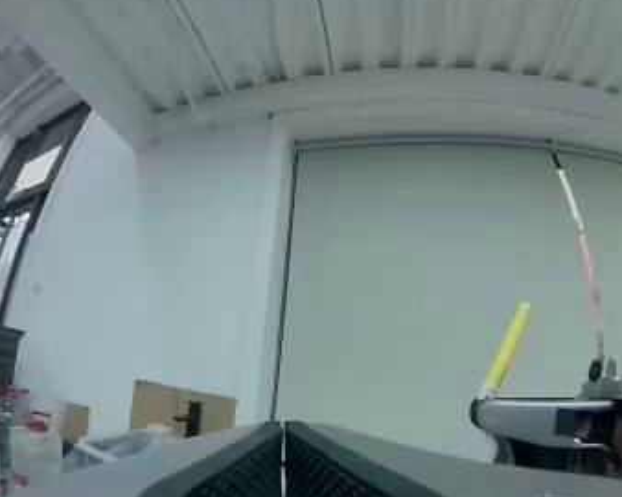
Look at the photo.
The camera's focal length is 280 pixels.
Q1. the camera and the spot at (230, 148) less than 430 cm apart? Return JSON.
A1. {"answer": true}

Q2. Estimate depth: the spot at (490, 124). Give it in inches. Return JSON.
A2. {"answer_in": 62}

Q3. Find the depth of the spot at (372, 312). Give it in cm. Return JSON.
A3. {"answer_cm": 135}

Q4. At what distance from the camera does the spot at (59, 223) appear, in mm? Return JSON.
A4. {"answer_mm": 1878}

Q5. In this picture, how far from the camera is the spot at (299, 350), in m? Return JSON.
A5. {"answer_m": 1.32}

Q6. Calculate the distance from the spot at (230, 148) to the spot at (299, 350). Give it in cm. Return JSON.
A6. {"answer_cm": 134}

